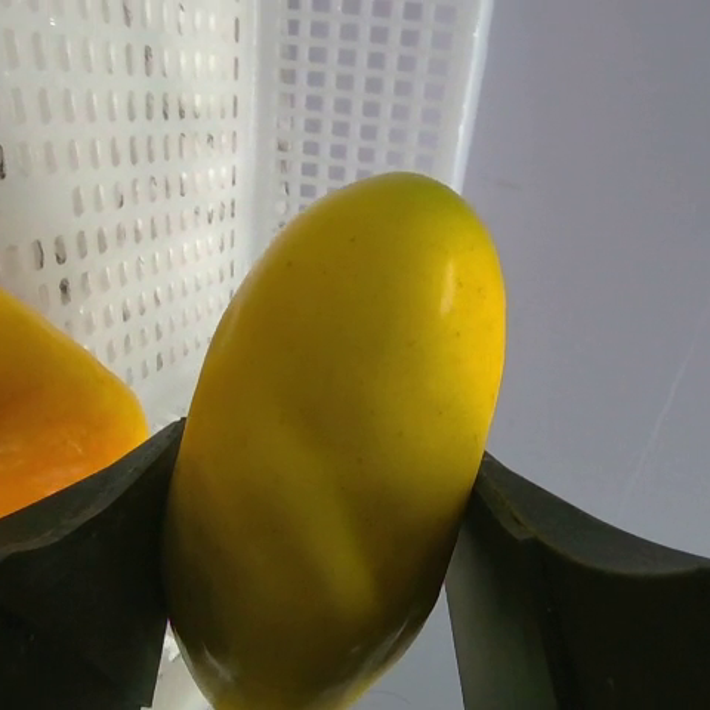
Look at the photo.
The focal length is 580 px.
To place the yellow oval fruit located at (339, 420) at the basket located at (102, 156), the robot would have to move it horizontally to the left in the image.
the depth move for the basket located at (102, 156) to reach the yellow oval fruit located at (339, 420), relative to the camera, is closer
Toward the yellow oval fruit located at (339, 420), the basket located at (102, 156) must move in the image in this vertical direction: down.
